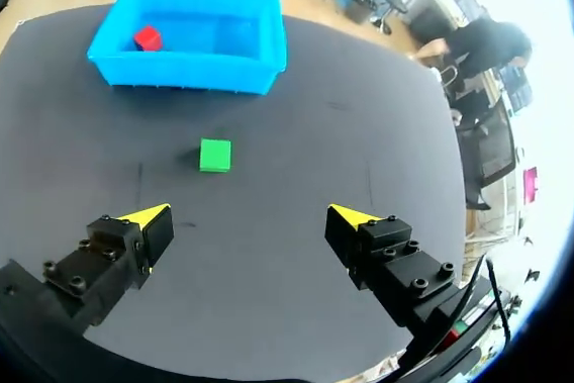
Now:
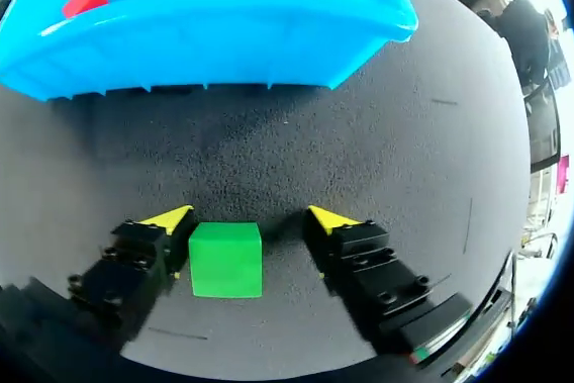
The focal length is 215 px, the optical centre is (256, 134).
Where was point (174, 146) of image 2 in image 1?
[191, 113]
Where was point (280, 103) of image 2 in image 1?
[238, 101]
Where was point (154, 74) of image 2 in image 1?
[188, 80]
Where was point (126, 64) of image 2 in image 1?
[180, 73]
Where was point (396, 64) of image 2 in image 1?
[302, 85]
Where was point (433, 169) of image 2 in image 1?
[324, 138]
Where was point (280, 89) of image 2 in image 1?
[240, 93]
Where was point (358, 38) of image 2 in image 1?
[265, 72]
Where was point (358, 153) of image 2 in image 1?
[274, 123]
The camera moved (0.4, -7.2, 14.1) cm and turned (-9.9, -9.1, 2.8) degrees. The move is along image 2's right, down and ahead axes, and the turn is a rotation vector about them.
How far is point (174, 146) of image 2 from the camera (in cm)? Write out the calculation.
Same point in image 1: (191, 113)
Lens distortion: small
With the camera's turn undone = (191, 113) rotated by (9.9, 9.1, -2.8) degrees = (224, 78)
Shift in y = 78 − 146 = -68 px
Pixels from centre = 78 − 134 = -56 px
Depth = (focal length × move down − pixels from centre × move ahead) / shift = (215 × (-7.2) − (-56) × 14.1) / (-68) = (-1548 − (-789.6)) / (-68) = -758.4 / (-68) = 11.2 cm
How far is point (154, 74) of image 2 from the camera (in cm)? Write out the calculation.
Same point in image 1: (188, 80)
Lens distortion: too large to triangulate
Depth by eye ≈ 9.4 cm
